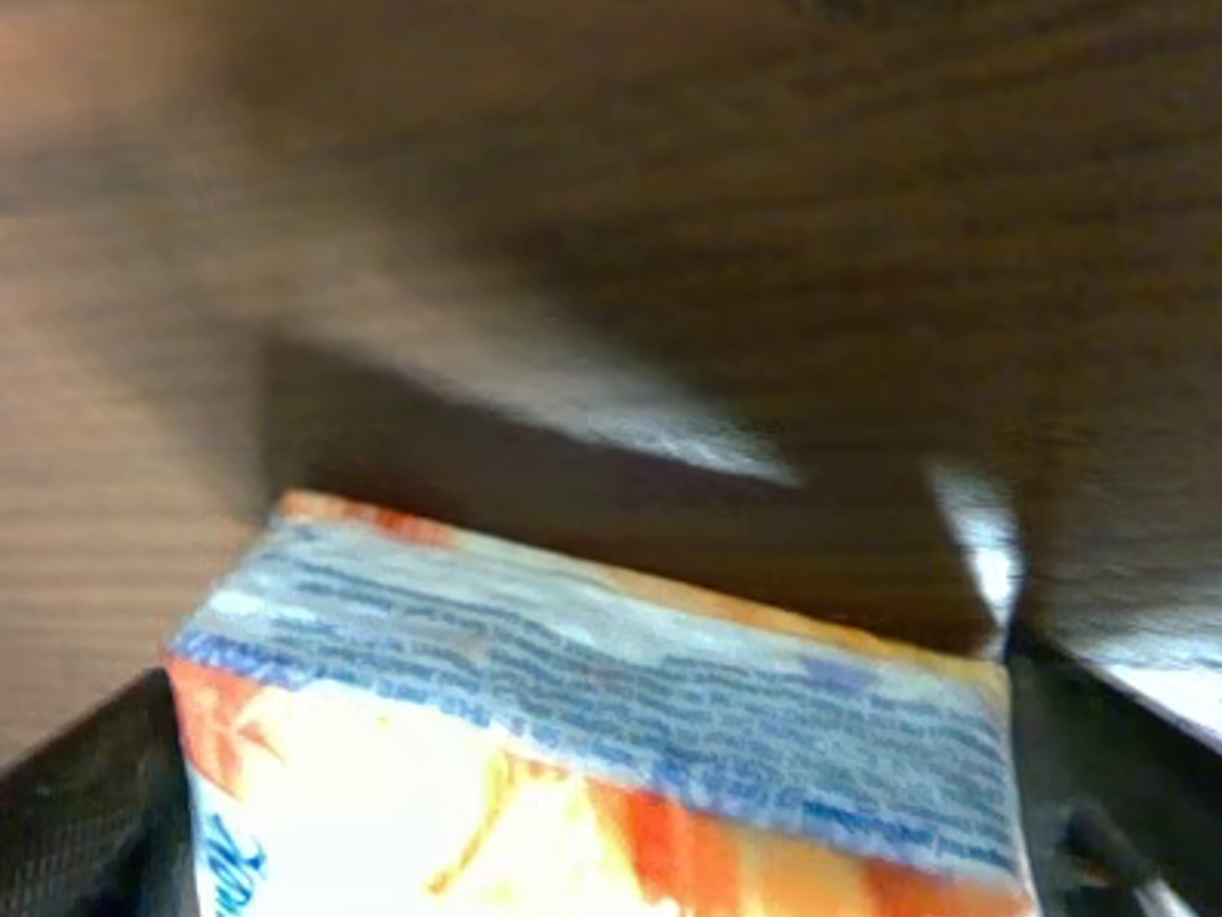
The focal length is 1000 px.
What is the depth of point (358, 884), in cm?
8.0
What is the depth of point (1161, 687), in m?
0.091
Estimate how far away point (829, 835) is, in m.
0.072
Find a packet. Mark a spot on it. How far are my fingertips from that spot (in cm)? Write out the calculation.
Where the fingertips would meet: pixel (576, 741), depth ≈ 9.5 cm
Packet: pixel (521, 743), depth ≈ 7.6 cm
Ahead = object depth - fingertip depth = 7.6 - 9.5 = -1.9 cm
Right of the fingertips ≈ -0.4 cm
Down from the fingertips ≈ -0.7 cm
Straight-line distance = sqrt(ahead^2 + right^2 + down^2) = sqrt((-1.9)^2 + (-0.4)^2 + (-0.7)^2) = 2.1 cm
